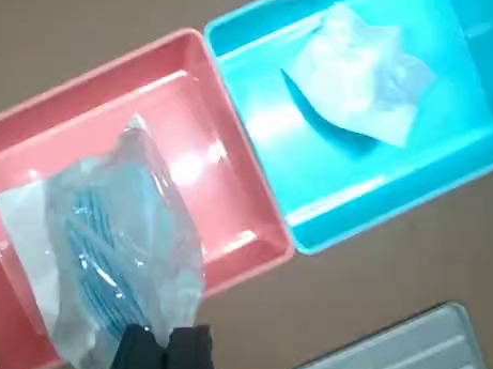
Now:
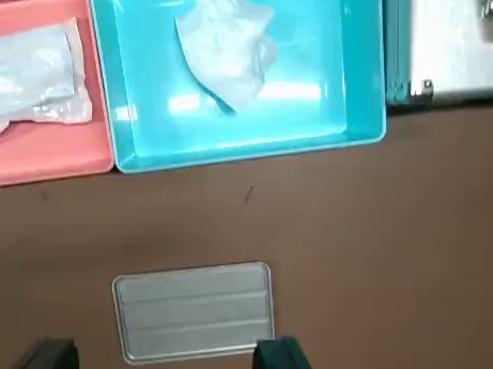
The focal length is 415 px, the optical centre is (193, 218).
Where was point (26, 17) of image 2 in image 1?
[121, 116]
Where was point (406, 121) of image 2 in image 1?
out of view
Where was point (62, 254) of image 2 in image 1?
[225, 365]
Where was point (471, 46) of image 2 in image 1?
out of view
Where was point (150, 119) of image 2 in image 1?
[285, 183]
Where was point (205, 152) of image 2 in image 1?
[359, 200]
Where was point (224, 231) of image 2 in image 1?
[398, 281]
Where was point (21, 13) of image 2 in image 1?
[115, 113]
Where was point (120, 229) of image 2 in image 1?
[283, 316]
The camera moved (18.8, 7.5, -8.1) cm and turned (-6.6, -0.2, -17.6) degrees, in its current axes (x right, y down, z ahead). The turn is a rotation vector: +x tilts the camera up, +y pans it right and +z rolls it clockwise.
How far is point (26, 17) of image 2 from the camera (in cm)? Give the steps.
Match in image 1: (121, 116)
Lens distortion: small
Corrected for the turn = (121, 116) rotated by (6.6, 0.2, 17.6) degrees = (163, 47)
Shift in x = 163 - 26 = 137 px
Pixels from centre = 163 - 193 = -30 px
Depth = (focal length × move right - pixels from centre × move ahead) / shift = (415 × 18.8 - (-30) × (-8.1)) / 137 = (7802 - 243) / 137 = 7559 / 137 = 55.2 cm
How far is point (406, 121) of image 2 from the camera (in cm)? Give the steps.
Match in image 1: out of view, so can't triangulate
Depth ≈ 57.4 cm
